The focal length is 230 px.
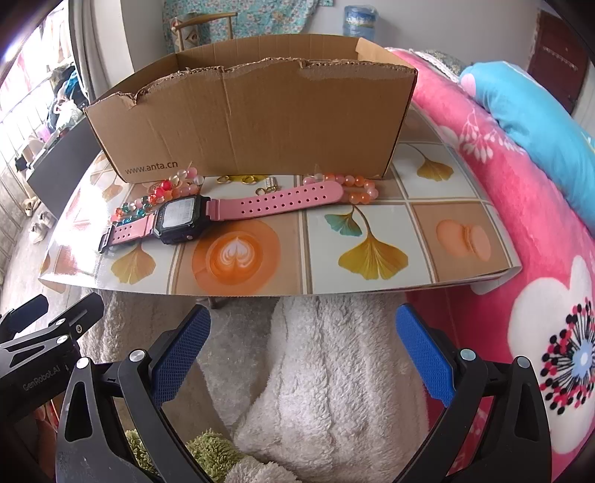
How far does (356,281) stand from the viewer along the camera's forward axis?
14.9 centimetres

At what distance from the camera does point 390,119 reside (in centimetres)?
14.9

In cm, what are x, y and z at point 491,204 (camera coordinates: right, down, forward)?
(20.4, -4.3, 18.5)

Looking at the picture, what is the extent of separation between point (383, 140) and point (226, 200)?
14.1cm

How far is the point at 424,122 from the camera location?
0.27m

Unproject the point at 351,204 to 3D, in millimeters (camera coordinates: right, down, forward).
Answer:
(39, -33, 184)

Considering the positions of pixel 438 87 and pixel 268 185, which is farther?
pixel 438 87

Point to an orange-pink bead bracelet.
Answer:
(356, 189)

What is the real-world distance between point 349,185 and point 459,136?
27.2cm

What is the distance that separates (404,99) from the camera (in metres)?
0.13

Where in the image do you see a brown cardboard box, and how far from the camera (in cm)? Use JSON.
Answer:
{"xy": [253, 119], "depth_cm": 15.7}

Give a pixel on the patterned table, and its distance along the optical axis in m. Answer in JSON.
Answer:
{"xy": [372, 230], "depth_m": 0.170}

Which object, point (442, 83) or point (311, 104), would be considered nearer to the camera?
point (311, 104)

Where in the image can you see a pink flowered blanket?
(521, 222)

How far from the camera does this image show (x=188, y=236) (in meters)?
0.16

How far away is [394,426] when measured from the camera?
11.7cm

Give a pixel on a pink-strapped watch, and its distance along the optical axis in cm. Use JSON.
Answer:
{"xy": [208, 215], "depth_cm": 16.8}

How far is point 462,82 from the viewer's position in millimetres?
365

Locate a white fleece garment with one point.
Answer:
(327, 371)

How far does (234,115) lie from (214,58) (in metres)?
0.24

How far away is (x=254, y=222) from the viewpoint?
17.7 cm

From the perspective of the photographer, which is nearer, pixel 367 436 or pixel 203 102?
pixel 367 436

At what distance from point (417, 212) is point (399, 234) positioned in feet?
0.11
